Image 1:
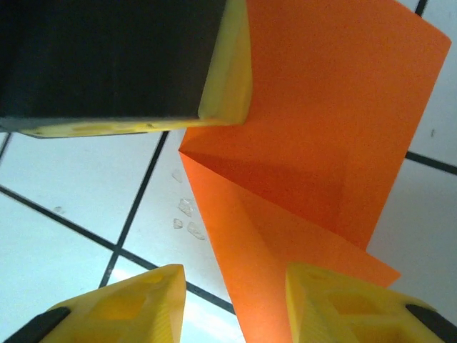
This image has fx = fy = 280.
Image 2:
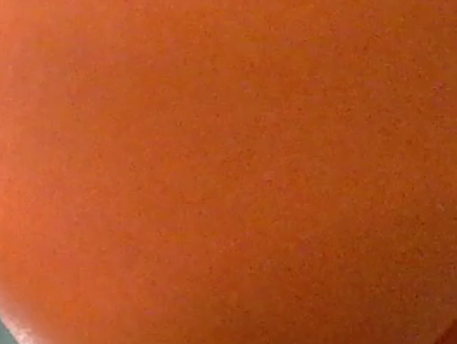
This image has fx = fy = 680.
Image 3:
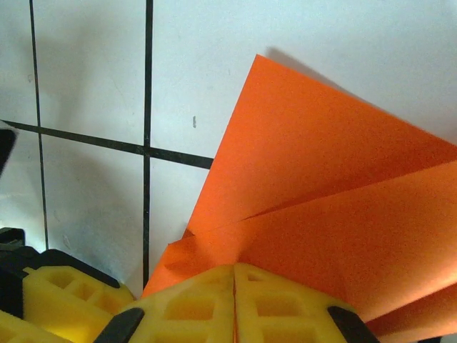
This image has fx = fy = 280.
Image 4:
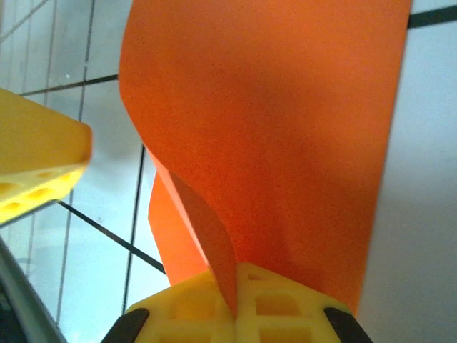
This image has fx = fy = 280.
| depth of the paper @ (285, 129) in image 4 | 9.6 cm |
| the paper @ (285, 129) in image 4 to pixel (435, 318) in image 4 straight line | 6.5 cm |
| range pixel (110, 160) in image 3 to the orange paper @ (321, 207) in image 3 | 9.9 cm |
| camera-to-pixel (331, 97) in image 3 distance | 6.8 cm |
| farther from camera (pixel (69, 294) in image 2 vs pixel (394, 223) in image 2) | Pixel (69, 294) in image 2 |
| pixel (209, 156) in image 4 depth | 10.9 cm |
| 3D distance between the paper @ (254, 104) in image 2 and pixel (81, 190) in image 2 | 2.7 cm |
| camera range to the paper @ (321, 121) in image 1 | 13.2 cm |
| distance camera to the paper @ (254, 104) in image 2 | 7.1 cm |
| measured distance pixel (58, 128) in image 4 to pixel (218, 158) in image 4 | 5.7 cm |
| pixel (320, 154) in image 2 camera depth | 6.8 cm |
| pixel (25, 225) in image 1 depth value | 16.7 cm |
